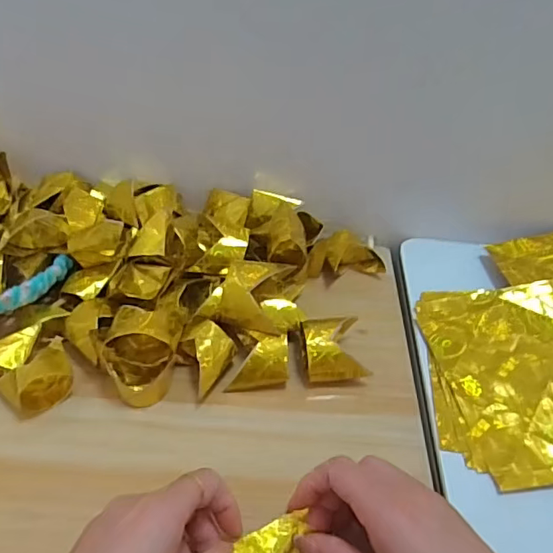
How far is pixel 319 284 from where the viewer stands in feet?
1.578

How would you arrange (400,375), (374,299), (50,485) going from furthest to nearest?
(374,299)
(400,375)
(50,485)

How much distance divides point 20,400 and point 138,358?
0.083 m

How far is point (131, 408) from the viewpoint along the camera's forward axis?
0.367 metres

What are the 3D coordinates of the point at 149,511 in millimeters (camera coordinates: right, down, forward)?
(-59, 109, 244)

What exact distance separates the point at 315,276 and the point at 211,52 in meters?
0.282

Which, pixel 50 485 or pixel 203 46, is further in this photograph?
pixel 203 46

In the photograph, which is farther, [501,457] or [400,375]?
[400,375]

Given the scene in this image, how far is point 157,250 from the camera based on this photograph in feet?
1.342

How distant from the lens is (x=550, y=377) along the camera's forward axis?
0.378 m

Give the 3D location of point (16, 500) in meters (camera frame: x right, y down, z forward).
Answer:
(-0.154, 0.133, 0.313)

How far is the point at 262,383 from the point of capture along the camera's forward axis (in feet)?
1.238

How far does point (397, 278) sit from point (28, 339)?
31.5cm

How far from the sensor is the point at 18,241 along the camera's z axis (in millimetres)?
416

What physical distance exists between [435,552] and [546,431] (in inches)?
6.07

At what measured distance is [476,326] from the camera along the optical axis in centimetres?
41.8

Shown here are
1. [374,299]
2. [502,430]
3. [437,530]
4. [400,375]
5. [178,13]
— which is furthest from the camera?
[178,13]

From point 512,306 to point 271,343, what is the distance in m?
0.199

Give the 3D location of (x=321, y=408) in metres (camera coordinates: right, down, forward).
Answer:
(0.033, 0.095, 0.380)

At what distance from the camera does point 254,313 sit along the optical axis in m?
0.387

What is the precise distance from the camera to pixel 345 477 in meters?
0.278

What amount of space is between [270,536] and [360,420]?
0.363 feet

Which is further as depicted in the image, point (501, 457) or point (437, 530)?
point (501, 457)
